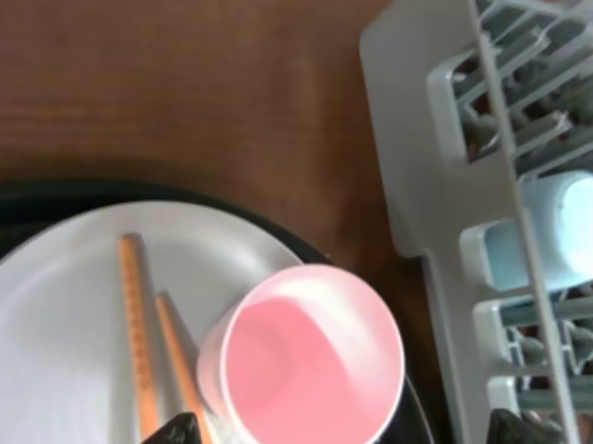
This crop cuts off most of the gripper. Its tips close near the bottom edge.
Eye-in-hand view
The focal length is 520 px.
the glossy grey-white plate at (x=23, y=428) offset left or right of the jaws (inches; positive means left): 5
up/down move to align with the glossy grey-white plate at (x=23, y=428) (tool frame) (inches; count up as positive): -4
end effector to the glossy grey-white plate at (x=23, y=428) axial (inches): 4
